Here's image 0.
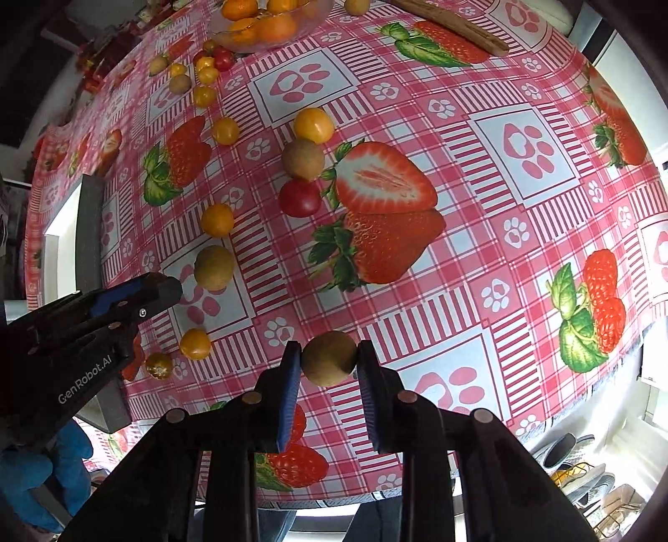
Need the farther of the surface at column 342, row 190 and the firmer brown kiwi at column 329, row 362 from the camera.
Probably the surface at column 342, row 190.
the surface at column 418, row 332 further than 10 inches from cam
no
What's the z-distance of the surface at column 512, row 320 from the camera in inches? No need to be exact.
It's about 5 inches away.
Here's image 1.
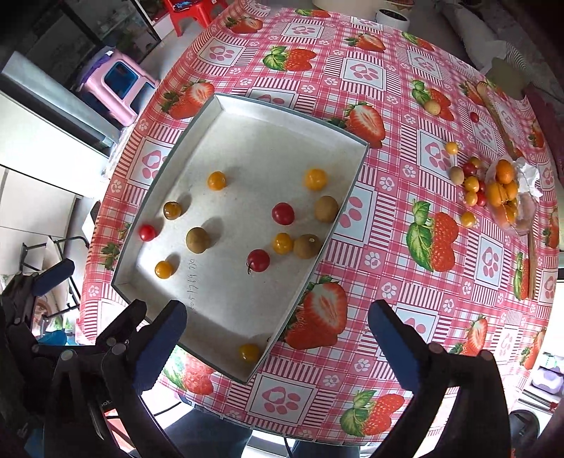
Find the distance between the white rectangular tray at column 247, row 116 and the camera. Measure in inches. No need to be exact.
Around 10 inches.
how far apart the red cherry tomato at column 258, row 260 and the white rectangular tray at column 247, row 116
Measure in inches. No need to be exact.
About 8 inches, straight-line.
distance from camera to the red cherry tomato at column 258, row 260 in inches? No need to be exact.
8 inches, roughly.
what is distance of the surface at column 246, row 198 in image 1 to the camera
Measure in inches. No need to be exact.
Its depth is about 10 inches.
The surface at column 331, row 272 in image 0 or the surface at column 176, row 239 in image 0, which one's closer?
The surface at column 331, row 272 in image 0 is closest.
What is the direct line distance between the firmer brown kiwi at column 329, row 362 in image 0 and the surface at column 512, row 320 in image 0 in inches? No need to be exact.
Around 4 inches.
